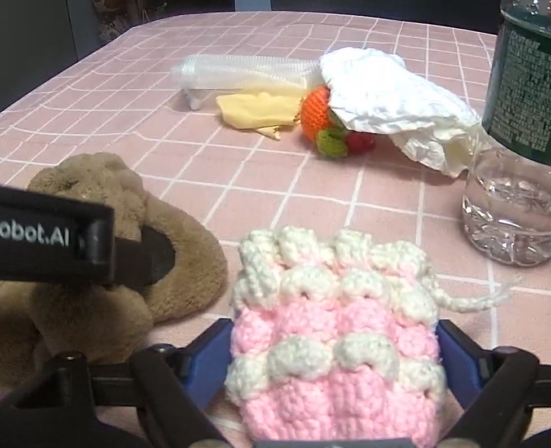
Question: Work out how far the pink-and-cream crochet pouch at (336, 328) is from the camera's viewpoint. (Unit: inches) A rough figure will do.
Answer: About 5 inches

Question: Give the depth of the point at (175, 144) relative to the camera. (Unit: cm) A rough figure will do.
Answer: About 31 centimeters

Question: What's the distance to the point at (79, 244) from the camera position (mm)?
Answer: About 103 millimeters

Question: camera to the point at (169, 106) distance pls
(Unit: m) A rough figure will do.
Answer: About 0.37 meters

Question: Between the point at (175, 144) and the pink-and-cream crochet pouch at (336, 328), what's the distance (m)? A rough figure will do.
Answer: About 0.23 meters

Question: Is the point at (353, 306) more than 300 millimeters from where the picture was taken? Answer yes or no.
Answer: No

